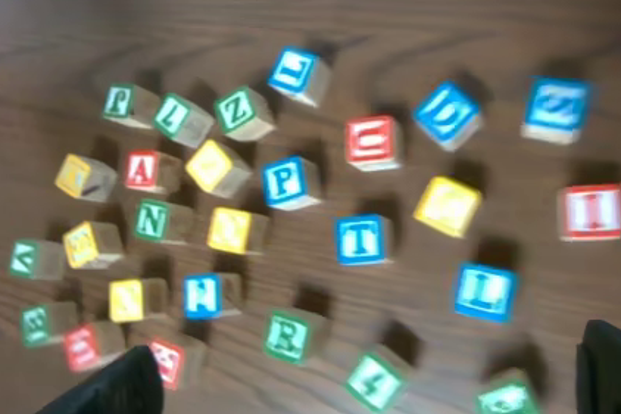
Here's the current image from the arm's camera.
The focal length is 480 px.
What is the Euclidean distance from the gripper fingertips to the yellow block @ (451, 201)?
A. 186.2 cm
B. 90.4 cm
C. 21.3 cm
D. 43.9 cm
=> C
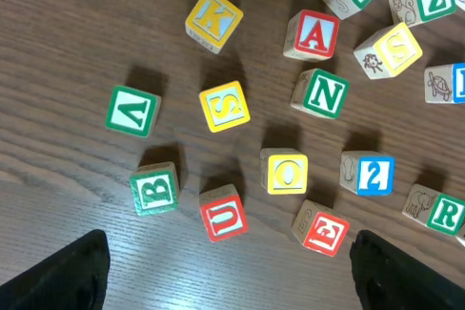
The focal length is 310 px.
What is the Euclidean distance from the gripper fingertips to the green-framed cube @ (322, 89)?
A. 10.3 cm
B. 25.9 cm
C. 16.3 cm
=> C
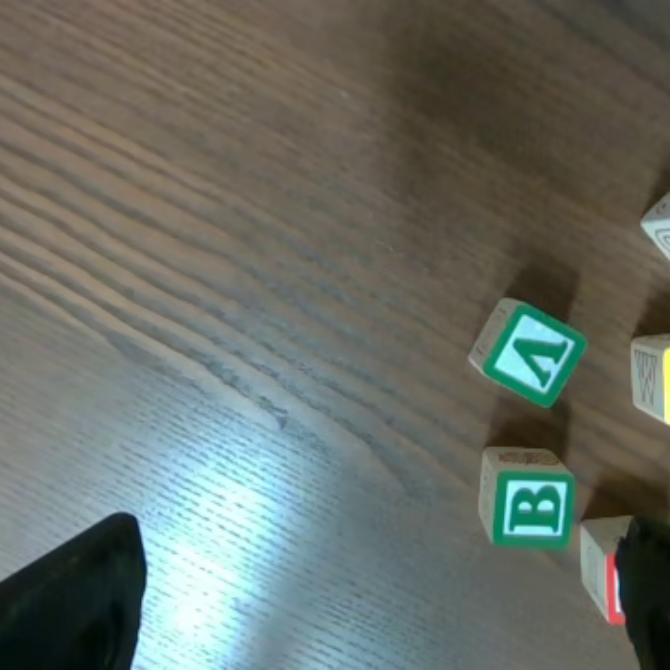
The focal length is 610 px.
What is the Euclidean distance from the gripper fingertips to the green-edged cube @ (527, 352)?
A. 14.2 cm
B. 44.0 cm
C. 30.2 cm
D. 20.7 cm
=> A
